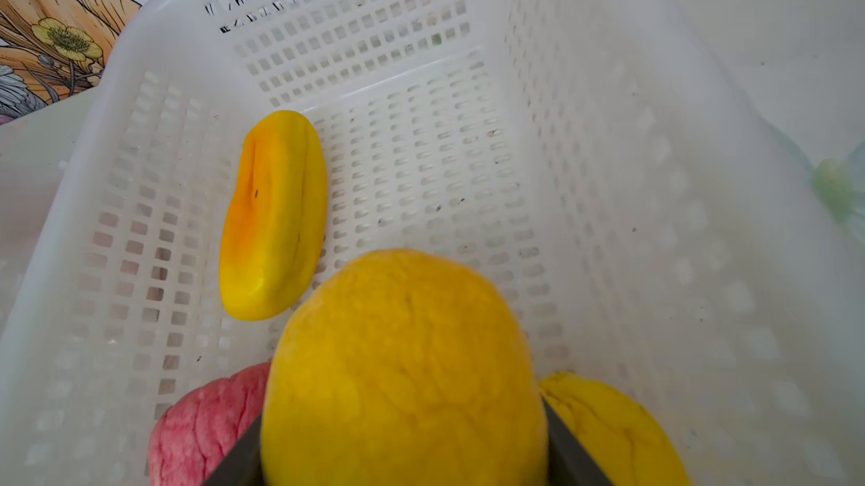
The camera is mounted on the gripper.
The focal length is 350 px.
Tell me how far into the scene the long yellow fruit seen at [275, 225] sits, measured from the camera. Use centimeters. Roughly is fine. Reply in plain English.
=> From where the picture was taken, the long yellow fruit seen at [275, 225] is about 19 cm away.
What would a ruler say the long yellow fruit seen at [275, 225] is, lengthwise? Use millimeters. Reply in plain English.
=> Along its longest axis, the long yellow fruit seen at [275, 225] measures 121 mm.
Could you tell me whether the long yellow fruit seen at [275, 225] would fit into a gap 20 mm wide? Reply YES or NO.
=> NO
